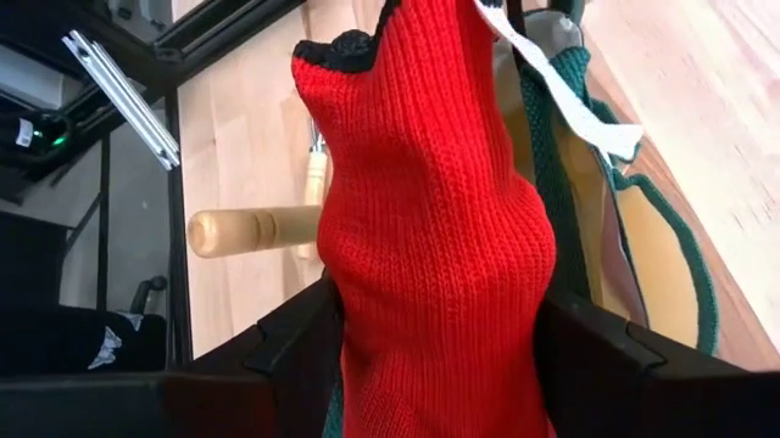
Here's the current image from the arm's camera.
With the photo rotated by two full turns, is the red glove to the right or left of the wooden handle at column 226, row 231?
Right.
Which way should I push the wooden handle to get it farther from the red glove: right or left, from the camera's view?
Left.
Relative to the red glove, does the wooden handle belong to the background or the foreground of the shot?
The background.
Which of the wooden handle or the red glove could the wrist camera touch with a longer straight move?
The wooden handle.
